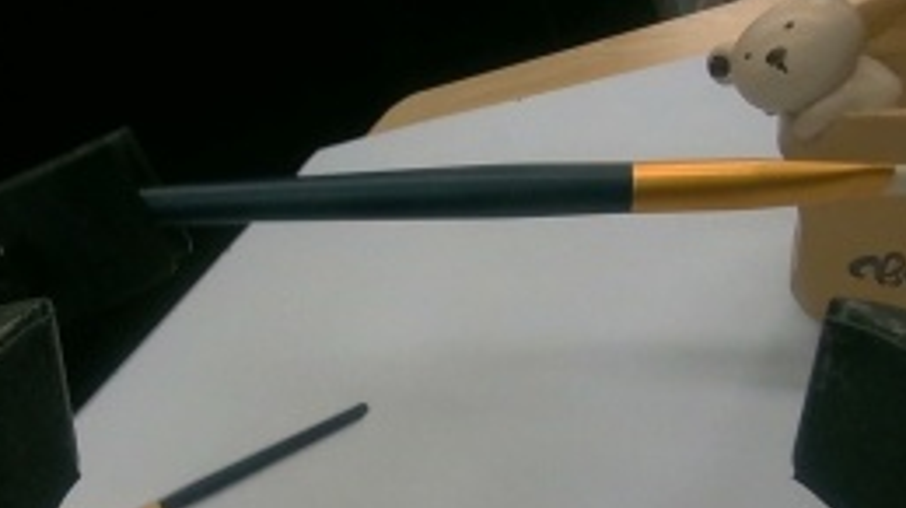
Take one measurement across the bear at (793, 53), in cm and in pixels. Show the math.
Actual size ≈ 3.0 cm
Edge pixels: (770, 8), (830, 123)
Size in pixels = sqrt((830 - 770)^2 + (123 - 8)^2) = 130 px
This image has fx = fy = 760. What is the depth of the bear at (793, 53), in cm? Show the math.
Distance from the camera = focal length * actual size / size in pixels = 760 * 3.0 / 130 = 17.5 cm
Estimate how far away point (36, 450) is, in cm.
8.1
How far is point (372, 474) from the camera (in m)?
0.298
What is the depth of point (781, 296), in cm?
25.2
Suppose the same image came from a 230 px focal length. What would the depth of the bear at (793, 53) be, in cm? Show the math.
Distance from the camera = focal length * actual size / size in pixels = 230 * 3.0 / 130 = 5.3 cm
